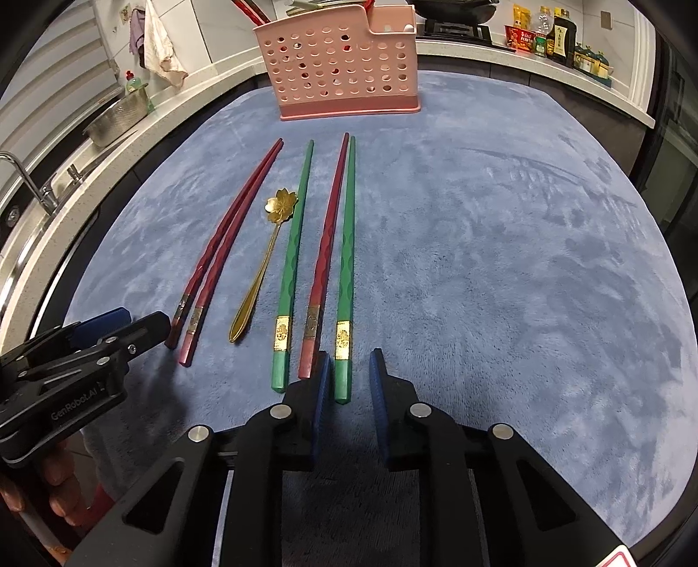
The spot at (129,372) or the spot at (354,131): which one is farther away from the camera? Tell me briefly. The spot at (354,131) is deeper.
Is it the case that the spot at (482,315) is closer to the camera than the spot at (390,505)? nope
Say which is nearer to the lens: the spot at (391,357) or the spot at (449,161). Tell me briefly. The spot at (391,357).
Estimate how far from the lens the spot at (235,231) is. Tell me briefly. I'd say 19.0 centimeters.
